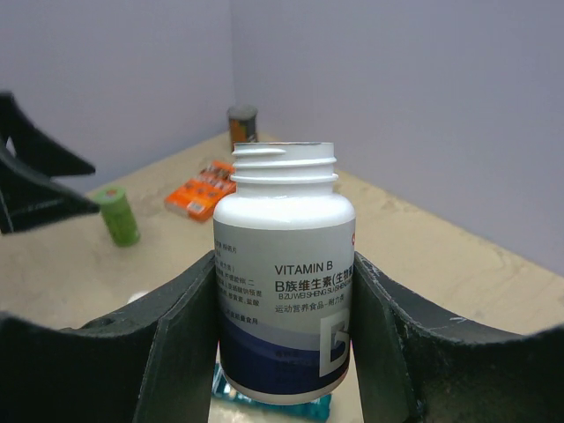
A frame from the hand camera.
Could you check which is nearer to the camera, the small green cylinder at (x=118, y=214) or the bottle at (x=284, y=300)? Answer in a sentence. Weighing the small green cylinder at (x=118, y=214) against the bottle at (x=284, y=300) for camera distance, the nearer is the bottle.
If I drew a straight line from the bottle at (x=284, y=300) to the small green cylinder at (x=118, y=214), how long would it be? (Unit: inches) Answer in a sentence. The 3D distance between the bottle at (x=284, y=300) and the small green cylinder at (x=118, y=214) comes to 22.7 inches.
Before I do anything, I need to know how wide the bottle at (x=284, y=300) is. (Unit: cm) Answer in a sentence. Measured across, the bottle at (x=284, y=300) comes to 4.6 centimetres.
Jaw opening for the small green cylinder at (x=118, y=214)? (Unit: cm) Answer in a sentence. Side to side, the width of the small green cylinder at (x=118, y=214) is about 4.9 centimetres.
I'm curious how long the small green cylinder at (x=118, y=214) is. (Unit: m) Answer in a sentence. The real-world length of the small green cylinder at (x=118, y=214) comes to approximately 0.114 metres.
